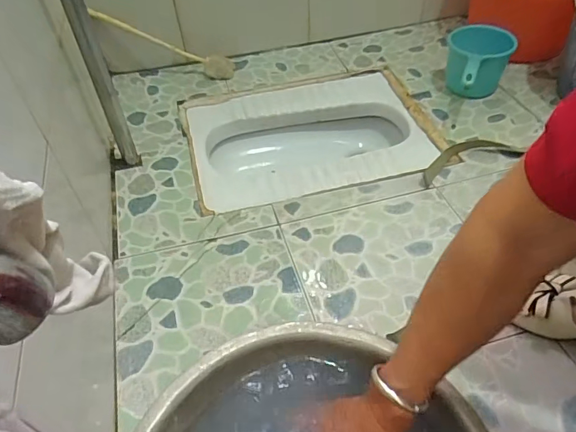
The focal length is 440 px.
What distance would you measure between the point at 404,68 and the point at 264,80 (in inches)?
13.75

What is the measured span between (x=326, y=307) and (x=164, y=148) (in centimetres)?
50.0

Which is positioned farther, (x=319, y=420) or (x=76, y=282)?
(x=319, y=420)

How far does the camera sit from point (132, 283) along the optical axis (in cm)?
68.8

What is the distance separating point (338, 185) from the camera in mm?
836

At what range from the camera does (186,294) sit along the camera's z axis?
67.5cm

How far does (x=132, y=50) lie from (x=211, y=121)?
11.51 inches

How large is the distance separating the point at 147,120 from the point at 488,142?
726 mm

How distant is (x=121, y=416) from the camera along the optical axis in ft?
1.81

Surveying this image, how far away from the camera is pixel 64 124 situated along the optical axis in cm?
82.6

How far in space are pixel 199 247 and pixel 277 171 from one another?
246 millimetres

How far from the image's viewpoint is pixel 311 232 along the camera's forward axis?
2.475 feet

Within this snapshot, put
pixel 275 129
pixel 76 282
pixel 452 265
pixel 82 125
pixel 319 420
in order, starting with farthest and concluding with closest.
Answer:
pixel 275 129 > pixel 82 125 > pixel 319 420 > pixel 452 265 > pixel 76 282

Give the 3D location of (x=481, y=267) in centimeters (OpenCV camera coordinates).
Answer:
(14.9, 4.0, 34.2)

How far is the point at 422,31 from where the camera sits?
121.3 cm

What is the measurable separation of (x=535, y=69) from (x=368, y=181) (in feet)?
1.84

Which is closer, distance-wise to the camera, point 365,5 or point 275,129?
point 275,129

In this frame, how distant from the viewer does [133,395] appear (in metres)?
0.56

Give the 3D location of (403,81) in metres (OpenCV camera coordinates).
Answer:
(0.280, -0.326, 1.071)

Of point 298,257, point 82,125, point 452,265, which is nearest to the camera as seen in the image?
point 452,265

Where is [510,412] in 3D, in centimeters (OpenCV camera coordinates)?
(27.1, 23.9, 54.0)

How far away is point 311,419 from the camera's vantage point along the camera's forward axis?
0.45m

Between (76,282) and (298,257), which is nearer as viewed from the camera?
(76,282)
